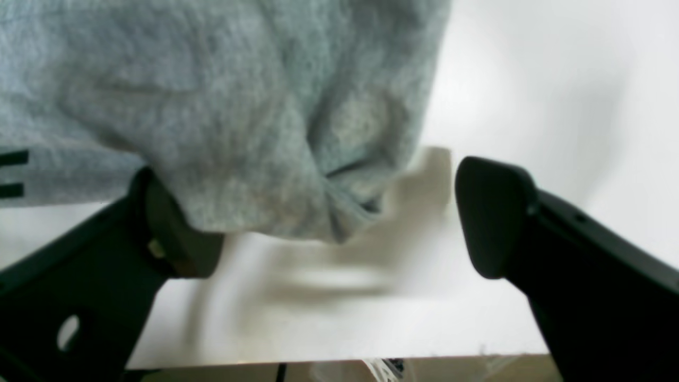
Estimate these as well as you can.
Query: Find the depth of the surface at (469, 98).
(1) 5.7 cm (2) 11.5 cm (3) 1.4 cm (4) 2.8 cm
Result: 2
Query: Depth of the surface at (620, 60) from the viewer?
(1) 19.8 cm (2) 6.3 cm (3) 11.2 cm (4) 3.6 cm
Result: 3
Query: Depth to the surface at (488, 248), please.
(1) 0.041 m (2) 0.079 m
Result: 2
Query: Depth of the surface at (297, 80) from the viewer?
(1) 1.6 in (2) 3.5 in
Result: 2
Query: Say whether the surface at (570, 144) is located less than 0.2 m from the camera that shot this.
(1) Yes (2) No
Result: 1
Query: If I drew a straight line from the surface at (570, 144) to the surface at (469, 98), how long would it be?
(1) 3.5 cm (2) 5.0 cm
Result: 2
